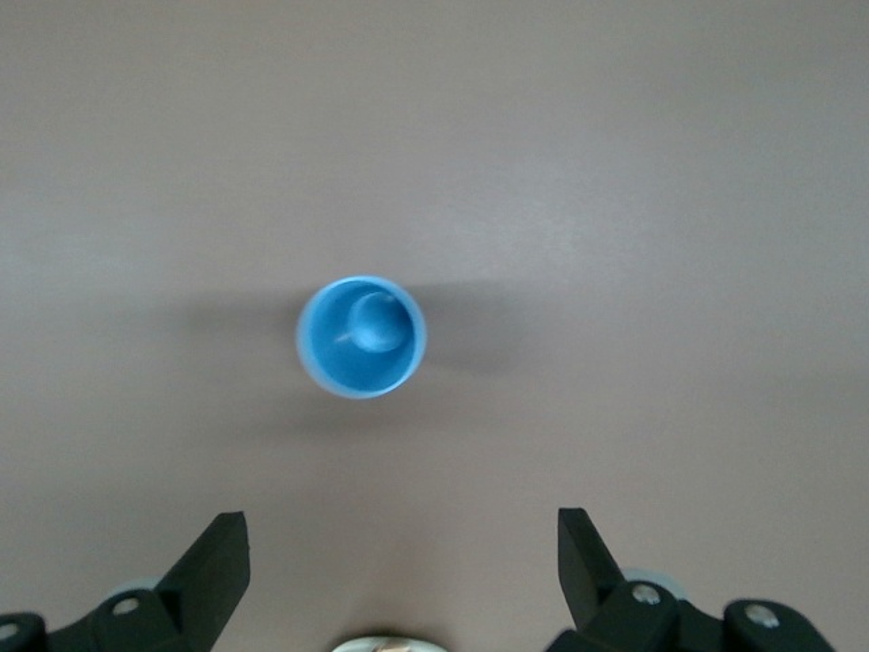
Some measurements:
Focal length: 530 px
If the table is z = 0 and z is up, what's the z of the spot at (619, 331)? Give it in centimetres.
0.0 cm
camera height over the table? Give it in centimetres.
45.0 cm
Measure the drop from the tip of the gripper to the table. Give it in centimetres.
29.5 cm
